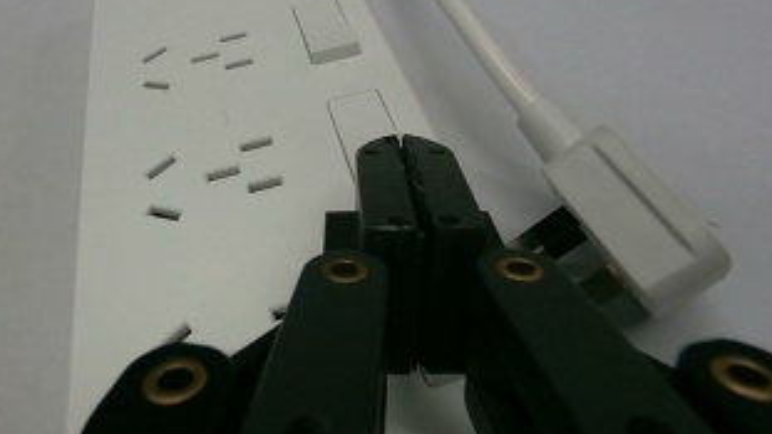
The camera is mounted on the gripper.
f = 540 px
the plug camera depth: 0.097 m
approx. length of the plug: 0.035 m
width of the plug in scene: 0.016 m
